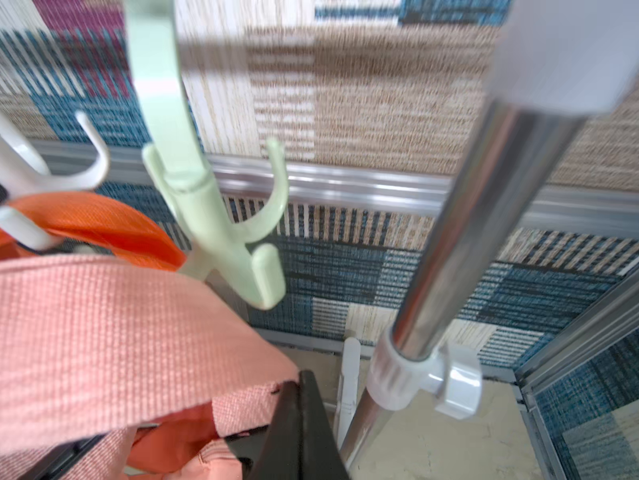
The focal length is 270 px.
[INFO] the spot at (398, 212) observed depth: 11.4 inches
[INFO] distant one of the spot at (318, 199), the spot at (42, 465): the spot at (318, 199)
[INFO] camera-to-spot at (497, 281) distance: 16.8 inches
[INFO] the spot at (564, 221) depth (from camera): 11.2 inches
